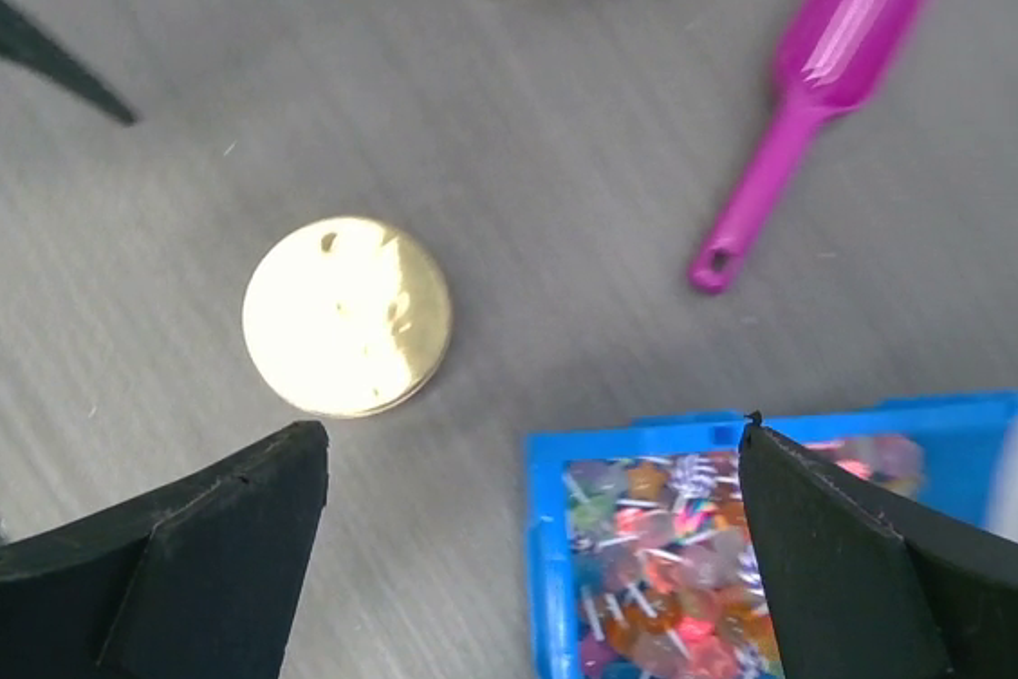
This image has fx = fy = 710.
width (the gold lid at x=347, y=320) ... 8.4 cm
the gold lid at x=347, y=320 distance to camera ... 29.0 cm
